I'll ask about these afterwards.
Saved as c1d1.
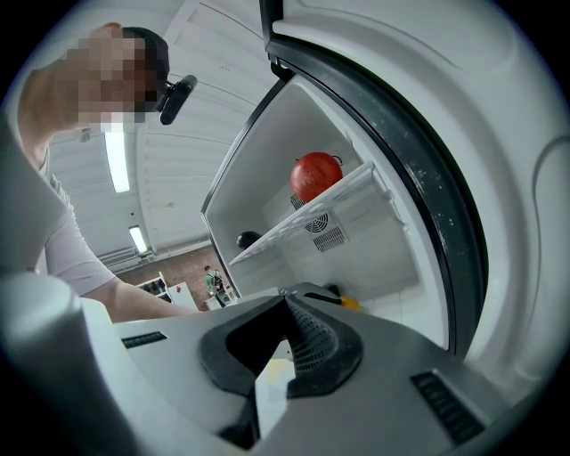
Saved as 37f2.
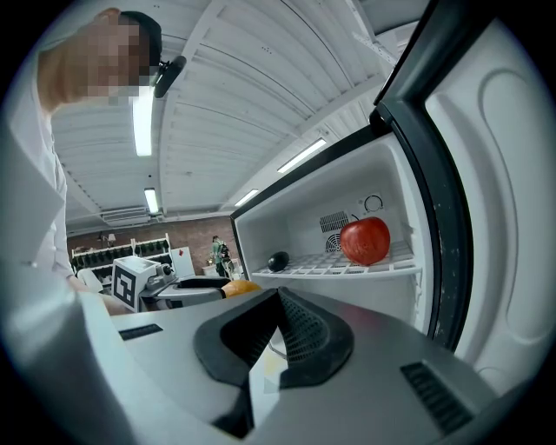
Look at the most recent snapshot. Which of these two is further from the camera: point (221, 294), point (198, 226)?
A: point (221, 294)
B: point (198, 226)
B
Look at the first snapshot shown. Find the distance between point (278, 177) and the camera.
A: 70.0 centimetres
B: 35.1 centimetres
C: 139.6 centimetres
B
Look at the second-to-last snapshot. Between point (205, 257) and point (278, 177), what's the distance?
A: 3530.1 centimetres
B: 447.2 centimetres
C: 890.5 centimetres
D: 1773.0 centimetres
B
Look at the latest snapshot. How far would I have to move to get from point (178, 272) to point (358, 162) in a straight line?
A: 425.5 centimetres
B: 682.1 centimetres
A
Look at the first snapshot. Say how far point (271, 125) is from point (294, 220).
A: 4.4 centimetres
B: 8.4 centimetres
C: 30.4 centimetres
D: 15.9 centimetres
D
